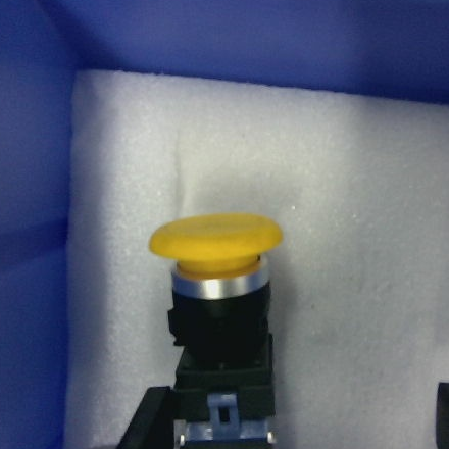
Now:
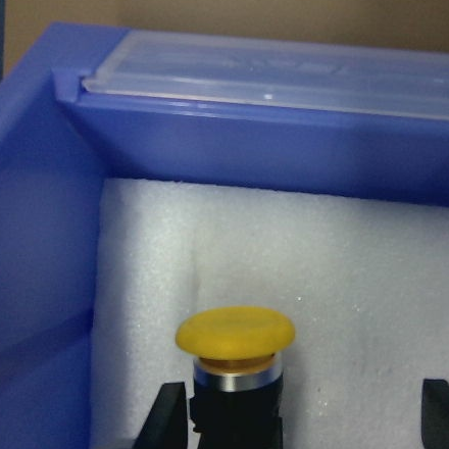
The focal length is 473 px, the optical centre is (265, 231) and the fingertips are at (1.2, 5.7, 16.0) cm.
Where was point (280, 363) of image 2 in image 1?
[267, 270]
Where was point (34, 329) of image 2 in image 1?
out of view
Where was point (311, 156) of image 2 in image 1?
[310, 39]
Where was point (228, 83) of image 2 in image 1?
out of view
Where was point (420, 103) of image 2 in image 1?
out of view
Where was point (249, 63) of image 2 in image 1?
out of view
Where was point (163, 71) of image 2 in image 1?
out of view
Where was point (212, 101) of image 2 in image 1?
out of view
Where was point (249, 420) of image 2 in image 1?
[234, 331]
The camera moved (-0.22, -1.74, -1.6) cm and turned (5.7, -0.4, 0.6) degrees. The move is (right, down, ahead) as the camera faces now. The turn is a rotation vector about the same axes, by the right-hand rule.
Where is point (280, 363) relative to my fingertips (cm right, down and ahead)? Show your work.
Same point in image 1: (267, 270)
Lens distortion: small
Without the rotation = (267, 270) rotated by (-5.7, 0.4, -0.6) degrees = (271, 318)
Shift in y = 318 - 363 = -45 px
Pixels from centre = 318 - 231 = 87 px
Depth = (focal length × move down - pixels from centre × move ahead) / shift = (473 × (-1.74) - 87 × (-1.6)) / (-45) = (-823.02 - (-139.2)) / (-45) = -683.82 / (-45) = 15.2 cm
Right of the camera = (x - centre x) × depth / focal length = (280 - 265) × 15.2 / 473 = 0.5 cm
Down from the camera = (y - centre y) × depth / focal length = (363 - 231) × 15.2 / 473 = 4.2 cm
Offset = (right, down, depth) - fingertips = (0.5, 4.2, 15.2) - (1.2, 5.7, 16.0) = (-0.7, -1.5, -0.8) cm
Between the fingers? maybe
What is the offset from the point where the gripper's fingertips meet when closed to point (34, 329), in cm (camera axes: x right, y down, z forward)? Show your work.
Same point in image 1: out of view, so can't triangulate
Depth by eye ≈ 14.5 cm
Right of the camera = (x - centre x) × depth / focal length = (34 - 265) × 14.5 / 473 = -7.1 cm
Down from the camera = (y - centre y) × depth / focal length = (329 - 231) × 14.5 / 473 = 3.0 cm
Offset = (right, down, depth) - fingertips = (-7.1, 3.0, 14.5) - (1.2, 5.7, 16.0) = (-8.3, -2.7, -1.5) cm
Between the fingers? no
